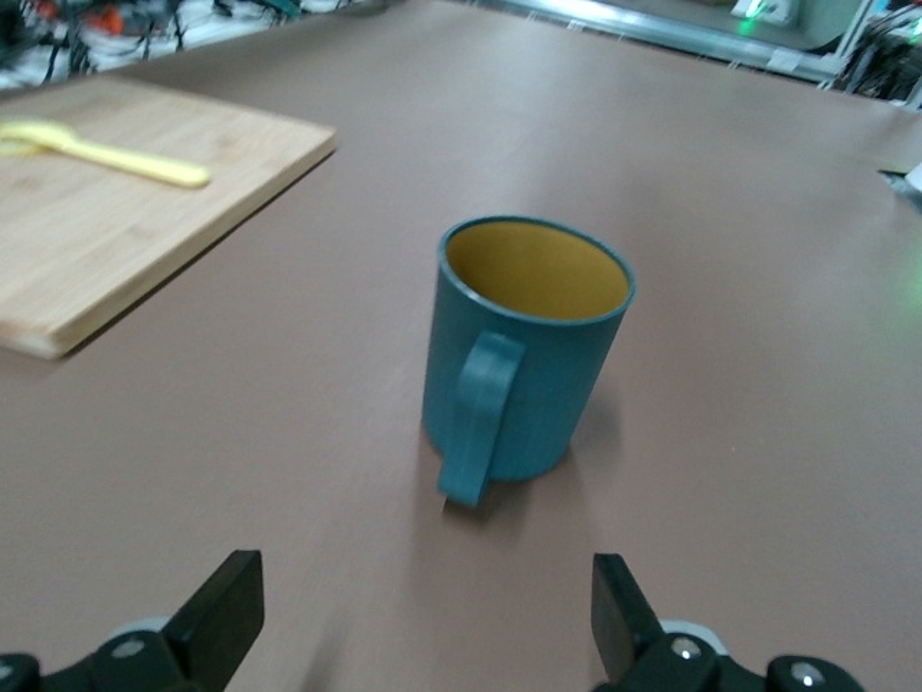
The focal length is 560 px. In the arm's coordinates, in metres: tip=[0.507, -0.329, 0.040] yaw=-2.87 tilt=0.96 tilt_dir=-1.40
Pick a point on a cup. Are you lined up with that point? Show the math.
Cup: pixel (533, 294)
Where the gripper would land, going straight down: (418, 636)
Gap right in the image ≈ 0.044 m
Gap up in the image ≈ 0.137 m
Image right, in the arm's axes = (cos(yaw), sin(yaw)) = (cos(-2.87), sin(-2.87)) = (-0.963, -0.268)
Image up, in the arm's axes = (-sin(yaw), cos(yaw)) = (0.268, -0.963)
Move = gap right × image right + gap up × image up = 0.044 × (-0.963, -0.268) + 0.137 × (0.268, -0.963) = (-0.006, -0.144) m
New position = tip + move = (0.507, -0.329) + (-0.006, -0.144) = (0.501, -0.473) m
Distance to move = √((-0.006)² + (-0.144)²) = 0.144 m
Lined up (within 0.02 m)? 0.144 ≥ 0.02, so no
